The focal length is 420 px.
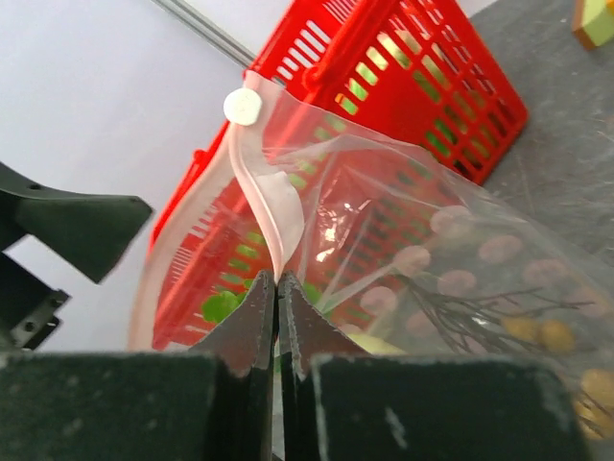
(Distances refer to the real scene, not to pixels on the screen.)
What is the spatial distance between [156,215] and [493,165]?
64.0 centimetres

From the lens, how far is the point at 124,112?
827 millimetres

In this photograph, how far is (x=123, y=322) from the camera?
788 mm

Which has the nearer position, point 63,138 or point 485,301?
point 485,301

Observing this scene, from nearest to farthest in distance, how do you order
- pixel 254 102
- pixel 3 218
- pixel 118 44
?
pixel 254 102 → pixel 3 218 → pixel 118 44

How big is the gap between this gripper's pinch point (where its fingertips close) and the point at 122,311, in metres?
0.743

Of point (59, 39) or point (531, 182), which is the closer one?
point (531, 182)

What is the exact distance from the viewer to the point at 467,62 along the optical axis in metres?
0.397

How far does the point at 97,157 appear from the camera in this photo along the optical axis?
0.792 meters

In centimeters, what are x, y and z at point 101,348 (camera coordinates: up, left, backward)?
(-22.4, 39.3, -76.4)

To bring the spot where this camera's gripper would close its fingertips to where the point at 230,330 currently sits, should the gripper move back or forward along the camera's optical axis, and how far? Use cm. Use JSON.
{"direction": "back", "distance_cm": 6.0}

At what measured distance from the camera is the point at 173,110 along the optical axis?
2.885ft

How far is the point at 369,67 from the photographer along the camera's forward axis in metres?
0.355

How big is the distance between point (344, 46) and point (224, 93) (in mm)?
672

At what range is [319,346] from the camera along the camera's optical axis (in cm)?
8.2

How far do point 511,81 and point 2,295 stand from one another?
0.559 meters

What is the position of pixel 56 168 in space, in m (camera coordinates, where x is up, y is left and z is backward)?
(0.117, 0.474, -0.752)

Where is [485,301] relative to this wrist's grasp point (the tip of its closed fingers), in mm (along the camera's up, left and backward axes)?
(-32, -136, -149)

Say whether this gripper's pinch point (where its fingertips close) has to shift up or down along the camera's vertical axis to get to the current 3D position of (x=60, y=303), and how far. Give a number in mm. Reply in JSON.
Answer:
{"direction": "down", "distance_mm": 25}

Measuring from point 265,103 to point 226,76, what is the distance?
851 millimetres

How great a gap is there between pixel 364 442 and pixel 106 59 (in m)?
0.960

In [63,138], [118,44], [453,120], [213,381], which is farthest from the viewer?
[118,44]

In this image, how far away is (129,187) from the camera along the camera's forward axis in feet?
2.689

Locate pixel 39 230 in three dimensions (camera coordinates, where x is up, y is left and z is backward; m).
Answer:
(0.000, 0.153, -0.227)

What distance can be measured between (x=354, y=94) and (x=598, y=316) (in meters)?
0.248

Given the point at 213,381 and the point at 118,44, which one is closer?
the point at 213,381

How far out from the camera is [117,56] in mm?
829
